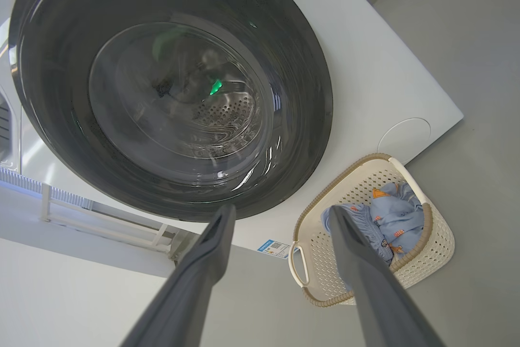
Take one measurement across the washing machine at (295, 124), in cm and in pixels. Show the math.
Actual span ≈ 79.7 cm
Edge pixels: (12, 124), (453, 124)
Apparent span = 453 - 12 = 441 px
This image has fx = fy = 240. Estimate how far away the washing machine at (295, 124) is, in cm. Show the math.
Depth = focal length × actual span / apparent span = 240 × 79.7 / 441 = 43.4 cm
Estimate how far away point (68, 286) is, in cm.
125.0
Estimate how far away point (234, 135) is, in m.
0.485
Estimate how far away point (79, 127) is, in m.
0.391
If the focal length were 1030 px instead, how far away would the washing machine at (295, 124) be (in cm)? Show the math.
Depth = focal length × actual span / apparent span = 1030 × 79.7 / 441 = 186.1 cm
